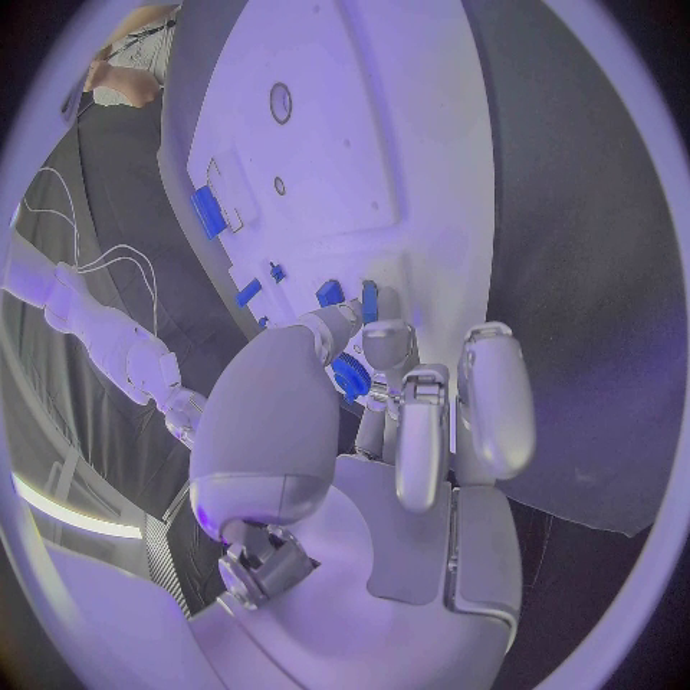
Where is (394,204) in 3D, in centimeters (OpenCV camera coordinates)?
(2.4, -6.0, 8.8)

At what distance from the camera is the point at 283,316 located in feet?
0.882

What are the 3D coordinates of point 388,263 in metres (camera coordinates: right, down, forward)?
(0.025, -0.042, 0.113)

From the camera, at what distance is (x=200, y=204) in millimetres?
190

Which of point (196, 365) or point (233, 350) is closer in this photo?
point (196, 365)

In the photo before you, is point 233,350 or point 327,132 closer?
point 327,132

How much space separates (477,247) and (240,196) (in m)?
0.206

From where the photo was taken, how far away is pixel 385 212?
0.092 meters

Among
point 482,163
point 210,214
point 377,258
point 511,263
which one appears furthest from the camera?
point 210,214

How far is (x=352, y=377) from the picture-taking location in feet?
0.767

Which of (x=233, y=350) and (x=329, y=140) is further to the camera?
(x=233, y=350)

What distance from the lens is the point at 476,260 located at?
83 mm

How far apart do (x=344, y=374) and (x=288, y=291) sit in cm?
11.0

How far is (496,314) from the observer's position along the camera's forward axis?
9.6 centimetres

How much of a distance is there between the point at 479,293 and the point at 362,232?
7.7 centimetres

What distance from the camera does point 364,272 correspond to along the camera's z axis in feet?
0.425

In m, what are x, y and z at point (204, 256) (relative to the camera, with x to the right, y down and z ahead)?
(-0.402, -0.208, 0.437)

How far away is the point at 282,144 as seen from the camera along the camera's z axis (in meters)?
0.101

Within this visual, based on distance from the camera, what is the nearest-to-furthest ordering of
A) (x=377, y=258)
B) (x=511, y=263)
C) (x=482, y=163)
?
(x=482, y=163), (x=511, y=263), (x=377, y=258)

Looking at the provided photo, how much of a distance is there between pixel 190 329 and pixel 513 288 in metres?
1.267

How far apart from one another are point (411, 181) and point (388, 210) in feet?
0.056

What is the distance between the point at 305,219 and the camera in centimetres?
13.1

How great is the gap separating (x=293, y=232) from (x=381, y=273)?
8.3 centimetres
